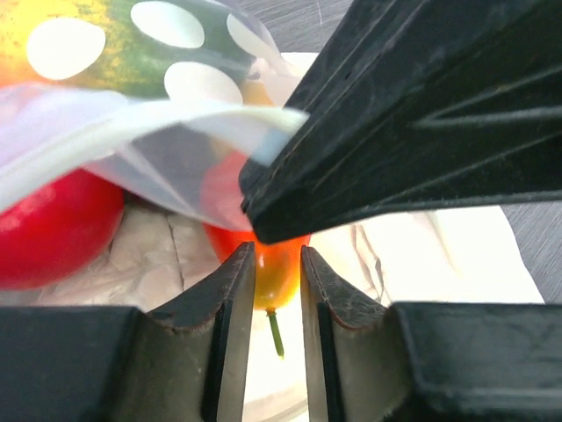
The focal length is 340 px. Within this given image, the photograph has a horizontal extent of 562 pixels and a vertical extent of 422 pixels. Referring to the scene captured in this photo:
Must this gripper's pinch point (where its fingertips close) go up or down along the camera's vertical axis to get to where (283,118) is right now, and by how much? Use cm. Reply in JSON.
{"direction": "up", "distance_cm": 3.4}

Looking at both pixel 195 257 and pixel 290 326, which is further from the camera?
pixel 290 326

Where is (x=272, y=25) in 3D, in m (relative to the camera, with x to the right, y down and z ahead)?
(-0.008, -0.175, 0.320)

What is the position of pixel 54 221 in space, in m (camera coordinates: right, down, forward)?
(-0.095, 0.004, 0.143)

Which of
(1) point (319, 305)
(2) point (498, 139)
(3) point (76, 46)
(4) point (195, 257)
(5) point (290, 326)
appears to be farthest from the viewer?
(5) point (290, 326)

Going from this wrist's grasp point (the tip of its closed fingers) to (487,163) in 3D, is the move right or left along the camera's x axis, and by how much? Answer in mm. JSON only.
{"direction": "right", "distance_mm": 45}

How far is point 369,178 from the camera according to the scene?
6.6cm

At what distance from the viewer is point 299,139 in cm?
6.2

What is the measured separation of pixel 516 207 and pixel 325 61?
393 millimetres

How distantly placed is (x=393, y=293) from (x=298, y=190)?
0.238 ft

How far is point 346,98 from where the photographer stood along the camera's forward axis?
5.4cm

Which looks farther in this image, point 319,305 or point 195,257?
point 195,257

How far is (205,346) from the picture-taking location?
65 mm

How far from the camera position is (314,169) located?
0.189 feet

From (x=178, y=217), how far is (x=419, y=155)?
160 mm

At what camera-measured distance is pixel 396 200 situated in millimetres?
74

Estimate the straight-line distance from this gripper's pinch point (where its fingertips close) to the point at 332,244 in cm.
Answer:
11.1

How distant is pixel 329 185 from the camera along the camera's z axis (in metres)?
0.06

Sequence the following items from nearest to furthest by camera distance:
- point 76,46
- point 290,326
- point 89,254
point 76,46, point 89,254, point 290,326

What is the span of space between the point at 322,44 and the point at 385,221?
0.19m

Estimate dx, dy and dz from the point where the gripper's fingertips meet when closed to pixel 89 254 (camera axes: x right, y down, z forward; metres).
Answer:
(-0.089, 0.003, 0.014)

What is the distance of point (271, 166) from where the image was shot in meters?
0.07

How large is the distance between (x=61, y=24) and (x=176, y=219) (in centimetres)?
10.4

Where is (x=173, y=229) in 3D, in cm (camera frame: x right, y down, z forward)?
(-6.2, 0.9, 19.7)

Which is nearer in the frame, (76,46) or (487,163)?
(487,163)

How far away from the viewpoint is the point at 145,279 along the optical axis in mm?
105

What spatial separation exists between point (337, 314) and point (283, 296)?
0.296ft
